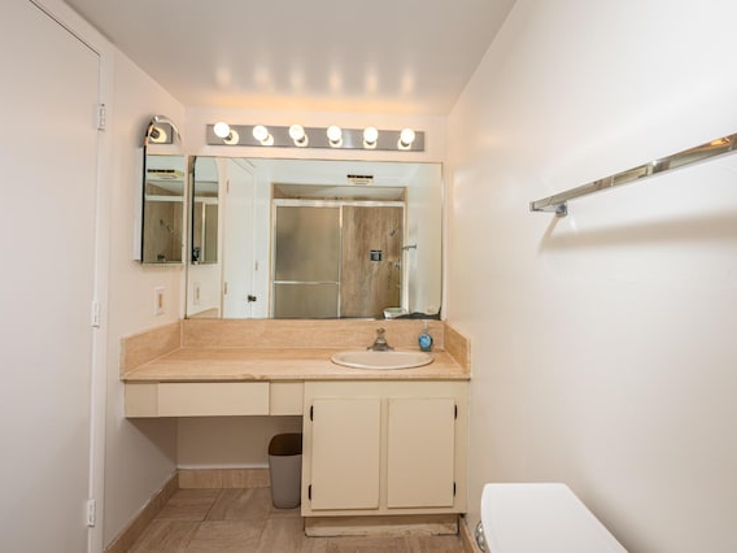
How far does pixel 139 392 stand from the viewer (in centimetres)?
163

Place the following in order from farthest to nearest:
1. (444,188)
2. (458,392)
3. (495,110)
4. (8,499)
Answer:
(444,188) → (458,392) → (495,110) → (8,499)

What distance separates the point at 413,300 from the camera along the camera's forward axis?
227 centimetres

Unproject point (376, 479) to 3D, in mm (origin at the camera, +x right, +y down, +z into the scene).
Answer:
(37, 936, 1743)

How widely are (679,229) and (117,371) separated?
6.28ft

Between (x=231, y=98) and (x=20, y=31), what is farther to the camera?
(x=231, y=98)

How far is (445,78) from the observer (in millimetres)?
1815

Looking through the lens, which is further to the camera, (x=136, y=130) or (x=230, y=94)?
(x=230, y=94)

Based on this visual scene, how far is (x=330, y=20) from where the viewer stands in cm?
140

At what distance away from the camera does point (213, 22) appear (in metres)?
1.41

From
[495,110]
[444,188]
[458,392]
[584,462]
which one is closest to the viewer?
[584,462]

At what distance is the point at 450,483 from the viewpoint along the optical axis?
5.79ft

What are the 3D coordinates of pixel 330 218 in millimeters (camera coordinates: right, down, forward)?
(-234, -348, 2269)

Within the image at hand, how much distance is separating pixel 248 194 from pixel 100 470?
59.7 inches

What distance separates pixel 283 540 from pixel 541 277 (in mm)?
1683

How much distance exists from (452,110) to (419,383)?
1.50 metres

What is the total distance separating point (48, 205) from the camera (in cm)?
121

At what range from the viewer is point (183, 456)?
2202mm

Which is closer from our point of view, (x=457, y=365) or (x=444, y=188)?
(x=457, y=365)

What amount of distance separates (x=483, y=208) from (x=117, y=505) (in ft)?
6.57

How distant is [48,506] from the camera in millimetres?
1225

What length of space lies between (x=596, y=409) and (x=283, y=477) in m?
1.70

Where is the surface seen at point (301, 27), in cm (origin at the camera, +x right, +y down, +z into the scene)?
(-26, -96, 144)
